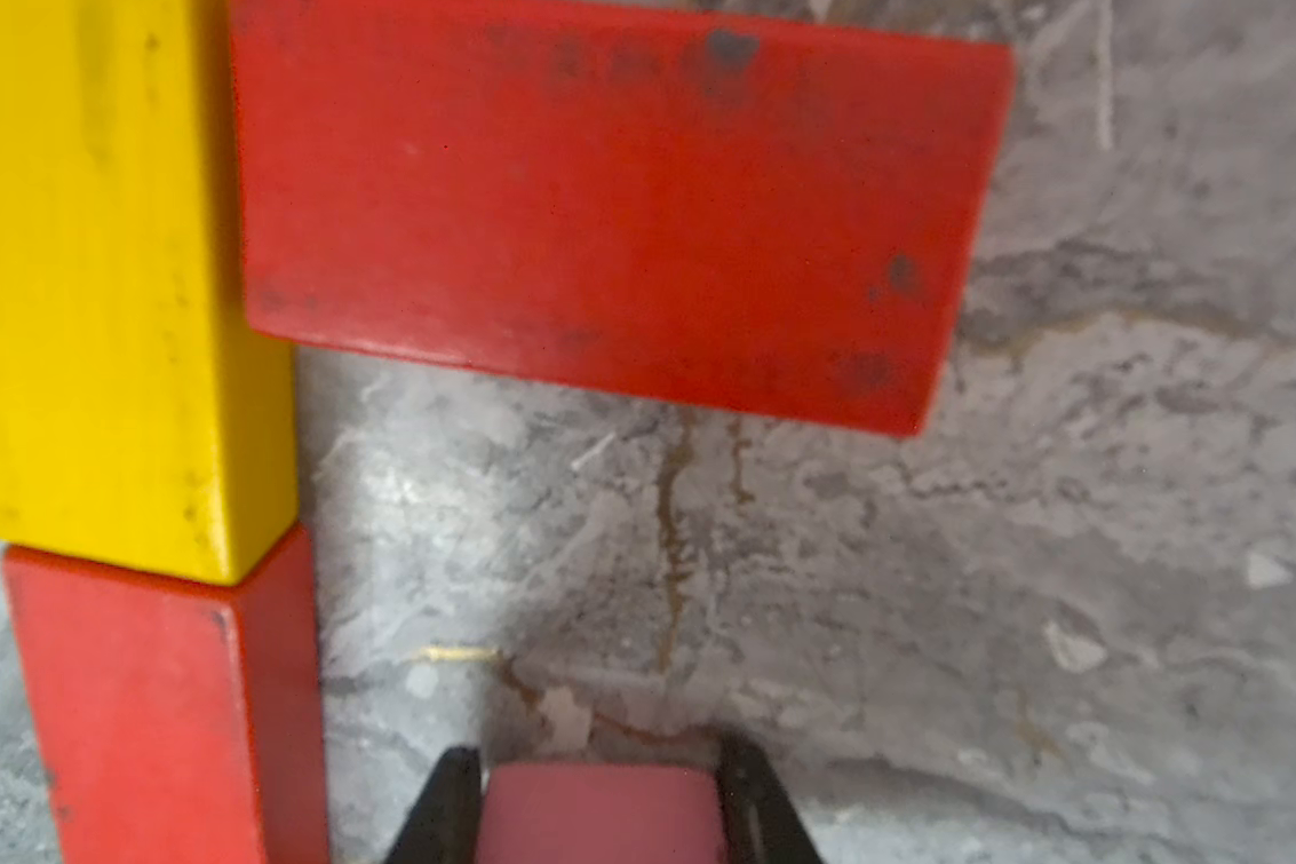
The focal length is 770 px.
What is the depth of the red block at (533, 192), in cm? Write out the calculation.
Actual size ≈ 6.0 cm
Edge pixels: (242, 159), (970, 242)
Apparent size = √((970 − 242)² + (242 − 159)²) = 733 px
Depth = focal length × actual size / apparent size = 770 × 6.0 / 733 = 6.3 cm
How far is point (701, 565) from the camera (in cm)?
8.9
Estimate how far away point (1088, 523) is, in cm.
8.0
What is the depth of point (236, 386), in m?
0.077
